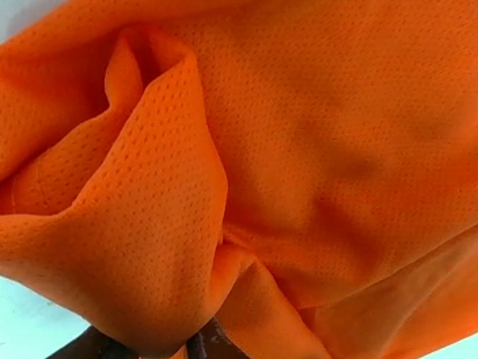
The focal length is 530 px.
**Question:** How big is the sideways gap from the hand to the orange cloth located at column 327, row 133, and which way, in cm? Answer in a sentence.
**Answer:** For the fingers to line up with the orange cloth located at column 327, row 133, the hand should shift 4.1 cm right.

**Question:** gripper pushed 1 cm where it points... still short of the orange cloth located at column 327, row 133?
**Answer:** yes

